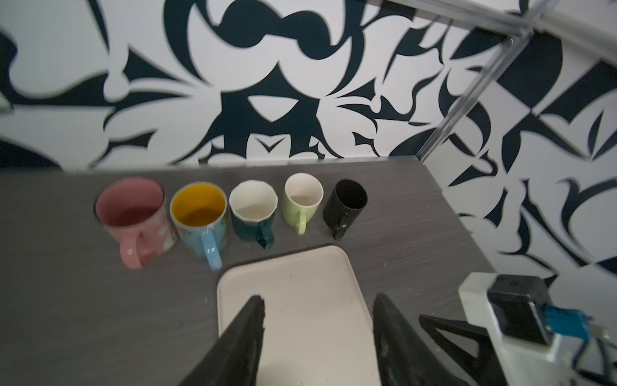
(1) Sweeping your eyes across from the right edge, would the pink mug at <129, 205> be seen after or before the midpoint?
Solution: After
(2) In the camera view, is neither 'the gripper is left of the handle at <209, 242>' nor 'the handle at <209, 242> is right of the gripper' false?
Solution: No
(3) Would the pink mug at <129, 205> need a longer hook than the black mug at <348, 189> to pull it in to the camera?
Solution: No
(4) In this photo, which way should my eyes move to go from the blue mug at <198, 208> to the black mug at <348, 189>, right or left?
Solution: Right
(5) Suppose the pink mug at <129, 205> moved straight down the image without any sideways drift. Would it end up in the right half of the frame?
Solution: No
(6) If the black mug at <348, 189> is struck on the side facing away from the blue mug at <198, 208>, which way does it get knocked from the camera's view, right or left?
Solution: Left
